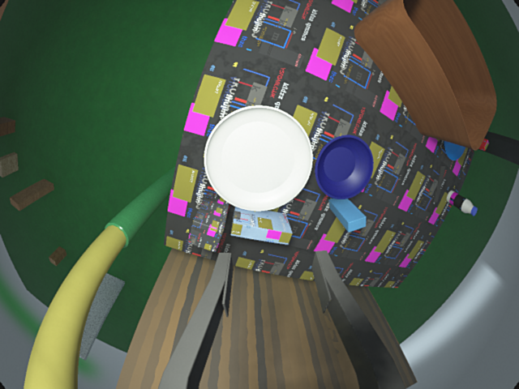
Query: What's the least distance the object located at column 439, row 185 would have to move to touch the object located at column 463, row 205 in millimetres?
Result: Approx. 67 millimeters
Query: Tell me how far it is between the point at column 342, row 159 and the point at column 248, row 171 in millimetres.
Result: Approx. 221 millimeters
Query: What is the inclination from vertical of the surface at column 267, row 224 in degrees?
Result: Approx. 0°
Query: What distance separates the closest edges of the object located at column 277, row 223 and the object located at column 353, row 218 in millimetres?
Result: Approx. 114 millimeters
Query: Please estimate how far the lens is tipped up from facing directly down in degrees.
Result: Approx. 23°
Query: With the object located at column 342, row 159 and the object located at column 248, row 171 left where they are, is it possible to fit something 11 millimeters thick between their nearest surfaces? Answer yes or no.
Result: No
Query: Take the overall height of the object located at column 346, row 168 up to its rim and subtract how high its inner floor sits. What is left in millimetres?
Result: Approx. 34 millimeters
